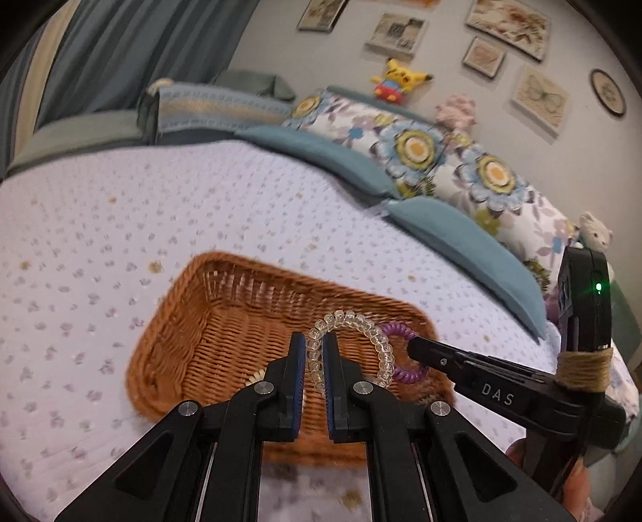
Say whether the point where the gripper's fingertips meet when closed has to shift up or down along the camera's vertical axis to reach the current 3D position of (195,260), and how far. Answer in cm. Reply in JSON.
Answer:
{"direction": "up", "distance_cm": 5.0}

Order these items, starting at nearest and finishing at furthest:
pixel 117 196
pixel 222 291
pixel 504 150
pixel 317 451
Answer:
pixel 317 451, pixel 222 291, pixel 117 196, pixel 504 150

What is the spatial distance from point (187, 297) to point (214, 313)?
5.2 centimetres

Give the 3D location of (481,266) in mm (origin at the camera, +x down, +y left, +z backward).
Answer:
(-23, -455, -573)

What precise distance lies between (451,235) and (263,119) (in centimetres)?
93.1

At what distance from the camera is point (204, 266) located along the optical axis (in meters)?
0.244

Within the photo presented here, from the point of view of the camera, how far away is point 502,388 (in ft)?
0.280

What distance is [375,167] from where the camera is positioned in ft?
2.363

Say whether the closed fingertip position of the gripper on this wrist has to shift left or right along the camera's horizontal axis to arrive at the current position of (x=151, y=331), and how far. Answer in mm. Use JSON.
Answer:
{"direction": "left", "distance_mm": 131}

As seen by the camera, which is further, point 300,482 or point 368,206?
point 368,206

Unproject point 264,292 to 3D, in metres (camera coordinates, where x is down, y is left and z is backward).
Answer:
(0.020, 0.058, -0.274)

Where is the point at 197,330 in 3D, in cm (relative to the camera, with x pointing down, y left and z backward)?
(5.6, 12.0, -22.6)

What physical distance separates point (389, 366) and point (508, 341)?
0.547 m

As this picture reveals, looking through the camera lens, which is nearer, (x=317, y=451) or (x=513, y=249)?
(x=317, y=451)

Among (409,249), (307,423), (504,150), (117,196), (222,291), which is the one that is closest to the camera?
(307,423)

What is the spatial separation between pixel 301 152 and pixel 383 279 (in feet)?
1.734

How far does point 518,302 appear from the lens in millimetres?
518

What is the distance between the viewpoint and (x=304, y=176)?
696 millimetres

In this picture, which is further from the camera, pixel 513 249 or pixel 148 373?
pixel 513 249

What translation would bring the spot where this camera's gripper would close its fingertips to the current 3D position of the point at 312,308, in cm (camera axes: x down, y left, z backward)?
(0.3, 0.4, -15.3)

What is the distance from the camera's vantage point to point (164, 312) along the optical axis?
0.181m

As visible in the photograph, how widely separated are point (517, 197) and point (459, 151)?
11.03 inches

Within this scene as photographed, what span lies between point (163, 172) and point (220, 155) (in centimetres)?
26.3

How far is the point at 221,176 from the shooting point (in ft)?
1.890

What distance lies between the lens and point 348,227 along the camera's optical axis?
23.13 inches

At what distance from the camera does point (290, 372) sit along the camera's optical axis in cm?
8.9

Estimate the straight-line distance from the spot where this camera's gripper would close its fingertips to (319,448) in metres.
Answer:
0.085
